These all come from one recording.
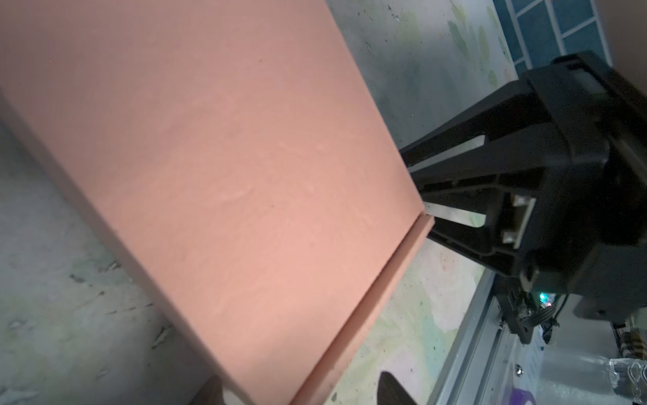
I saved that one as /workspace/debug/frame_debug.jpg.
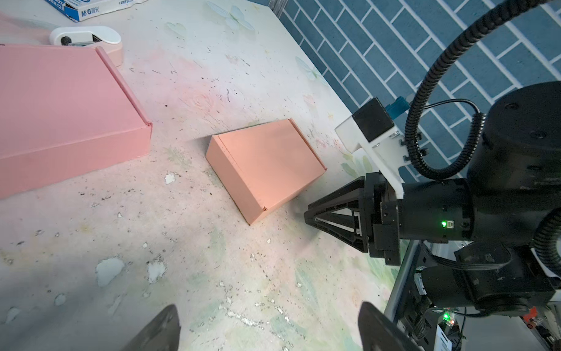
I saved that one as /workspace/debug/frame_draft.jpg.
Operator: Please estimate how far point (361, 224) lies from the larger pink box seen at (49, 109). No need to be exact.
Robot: around 298 mm
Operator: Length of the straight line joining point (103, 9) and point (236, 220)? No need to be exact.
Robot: around 340 mm
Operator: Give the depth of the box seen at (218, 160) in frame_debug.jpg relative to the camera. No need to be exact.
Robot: around 70 mm
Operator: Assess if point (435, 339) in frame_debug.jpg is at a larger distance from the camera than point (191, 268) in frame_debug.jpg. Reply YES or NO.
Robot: YES
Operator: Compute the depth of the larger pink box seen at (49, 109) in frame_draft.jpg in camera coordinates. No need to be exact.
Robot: around 161 mm
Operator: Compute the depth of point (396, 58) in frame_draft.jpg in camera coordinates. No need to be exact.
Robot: around 590 mm
